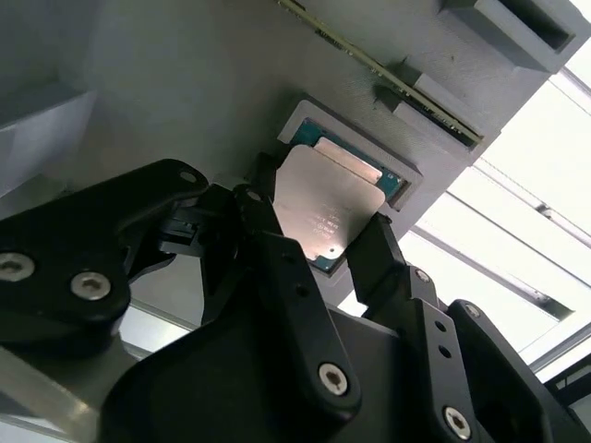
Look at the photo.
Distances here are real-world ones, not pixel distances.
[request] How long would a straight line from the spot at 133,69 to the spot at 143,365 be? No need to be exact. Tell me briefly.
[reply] 11 cm
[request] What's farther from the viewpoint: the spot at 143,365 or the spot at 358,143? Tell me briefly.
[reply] The spot at 358,143.
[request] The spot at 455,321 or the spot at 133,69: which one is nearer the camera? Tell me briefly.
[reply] the spot at 455,321
